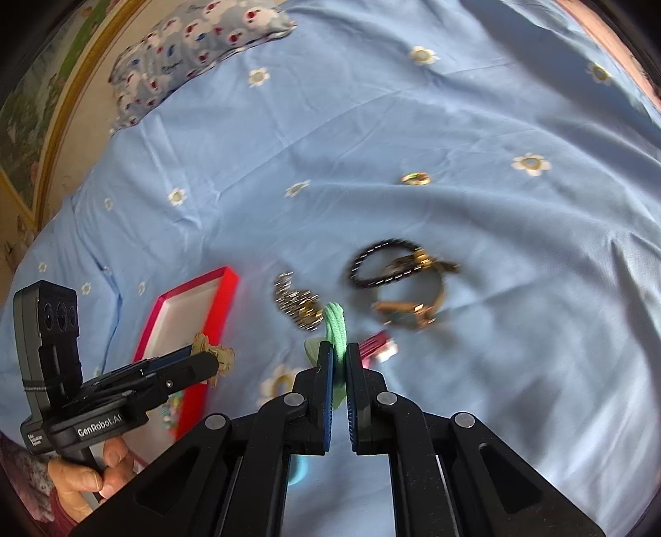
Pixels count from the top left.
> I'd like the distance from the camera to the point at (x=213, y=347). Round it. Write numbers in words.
Eighteen centimetres.
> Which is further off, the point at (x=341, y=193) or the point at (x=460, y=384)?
The point at (x=341, y=193).
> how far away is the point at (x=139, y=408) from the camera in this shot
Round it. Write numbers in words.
Ten centimetres.
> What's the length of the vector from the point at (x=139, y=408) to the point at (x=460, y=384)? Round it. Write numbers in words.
Eighteen centimetres.
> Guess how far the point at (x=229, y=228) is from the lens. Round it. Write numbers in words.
Forty-four centimetres.
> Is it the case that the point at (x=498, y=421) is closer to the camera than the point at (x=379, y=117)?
Yes.
